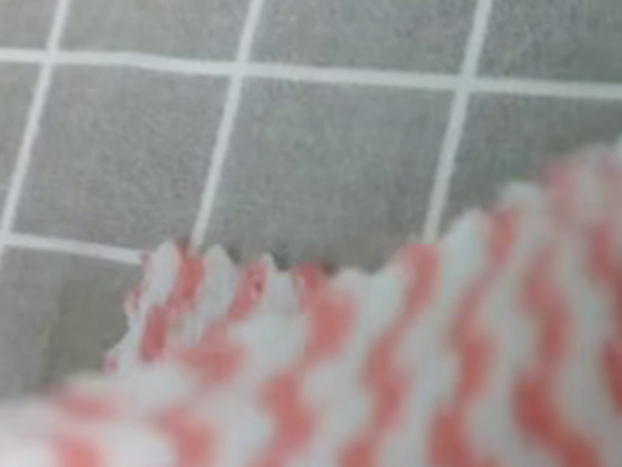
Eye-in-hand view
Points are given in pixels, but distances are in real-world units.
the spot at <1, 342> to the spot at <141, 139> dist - 4.9 centimeters
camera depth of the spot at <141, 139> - 26.1 centimeters
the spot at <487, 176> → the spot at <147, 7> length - 8.4 centimeters
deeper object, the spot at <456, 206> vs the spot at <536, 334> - The spot at <456, 206>
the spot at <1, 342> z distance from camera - 26.4 centimeters
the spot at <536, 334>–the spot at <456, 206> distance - 5.0 centimeters
